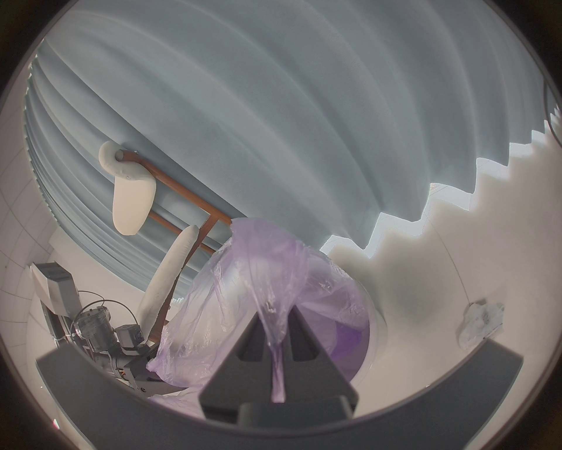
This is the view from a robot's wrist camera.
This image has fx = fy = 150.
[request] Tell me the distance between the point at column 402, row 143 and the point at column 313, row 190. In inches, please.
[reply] That's roughly 8.5 inches.
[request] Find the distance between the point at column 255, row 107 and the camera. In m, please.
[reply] 0.214 meters, roughly.
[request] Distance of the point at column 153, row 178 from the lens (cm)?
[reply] 35.4 centimeters from the camera.
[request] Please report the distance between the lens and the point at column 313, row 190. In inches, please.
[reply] It's roughly 13.7 inches from the lens.
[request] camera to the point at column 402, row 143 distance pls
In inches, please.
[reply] Approximately 8.4 inches.
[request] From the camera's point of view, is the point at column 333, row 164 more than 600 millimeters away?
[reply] no
